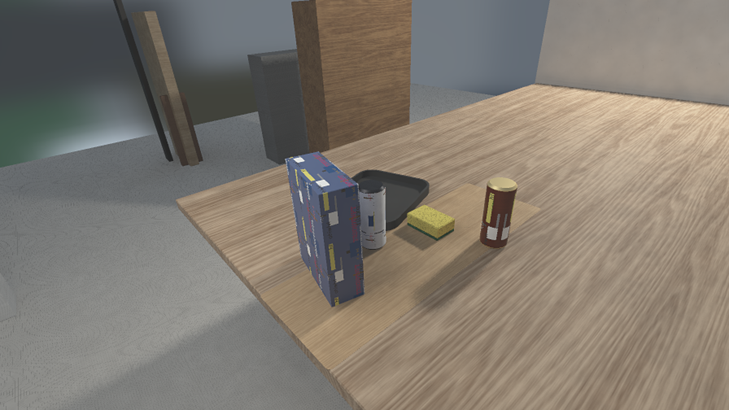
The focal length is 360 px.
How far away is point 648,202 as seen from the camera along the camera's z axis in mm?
834

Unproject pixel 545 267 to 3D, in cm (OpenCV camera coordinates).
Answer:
(32.9, 11.3, 64.8)

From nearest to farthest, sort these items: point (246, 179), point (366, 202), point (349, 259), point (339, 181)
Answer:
point (339, 181) < point (349, 259) < point (366, 202) < point (246, 179)

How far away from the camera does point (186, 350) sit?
1.52m

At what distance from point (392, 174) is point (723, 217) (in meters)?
0.73

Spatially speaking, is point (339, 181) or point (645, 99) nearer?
point (339, 181)

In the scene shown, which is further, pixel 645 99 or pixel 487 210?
pixel 645 99

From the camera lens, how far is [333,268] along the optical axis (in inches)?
21.60

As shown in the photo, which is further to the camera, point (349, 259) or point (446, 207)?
point (446, 207)

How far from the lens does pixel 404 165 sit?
3.557 feet

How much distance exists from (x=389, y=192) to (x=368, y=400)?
559 mm

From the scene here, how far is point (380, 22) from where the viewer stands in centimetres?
211.4

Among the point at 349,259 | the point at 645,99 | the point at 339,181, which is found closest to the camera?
the point at 339,181

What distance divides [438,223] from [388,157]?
0.46 m

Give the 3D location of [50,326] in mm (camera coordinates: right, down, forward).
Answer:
(-1472, 569, 1668)

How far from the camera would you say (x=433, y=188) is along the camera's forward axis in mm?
943

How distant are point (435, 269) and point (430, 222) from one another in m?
0.12

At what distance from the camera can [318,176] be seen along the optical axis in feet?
1.75

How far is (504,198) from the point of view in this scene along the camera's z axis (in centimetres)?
64.2

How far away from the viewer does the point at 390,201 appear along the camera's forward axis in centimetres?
88.3

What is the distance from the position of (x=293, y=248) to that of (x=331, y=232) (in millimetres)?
241

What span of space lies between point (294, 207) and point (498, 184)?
0.37m

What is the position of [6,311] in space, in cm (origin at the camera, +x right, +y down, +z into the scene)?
(-171.4, 51.3, 170.8)
